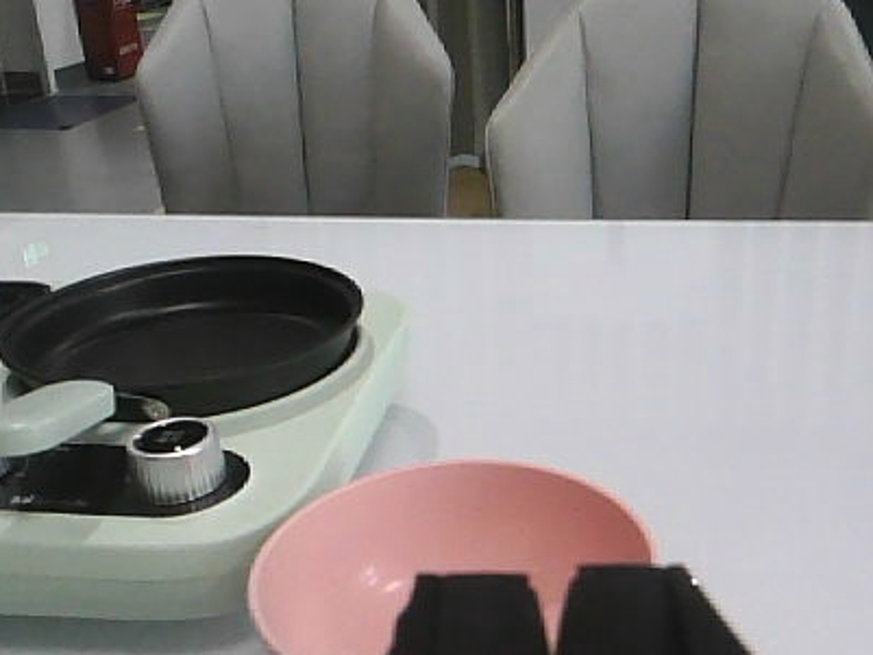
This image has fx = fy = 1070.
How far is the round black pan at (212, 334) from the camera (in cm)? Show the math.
Physical size ≈ 16.3 cm
Edge pixels: (1, 336), (355, 336)
Size in pixels = 355 - 1 = 354 px
Distance from the camera = focal length × physical size / size in pixels = 1070 × 16.3 / 354 = 49.3 cm
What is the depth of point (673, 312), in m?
0.709
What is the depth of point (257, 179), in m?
1.778
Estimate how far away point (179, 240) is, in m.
0.882
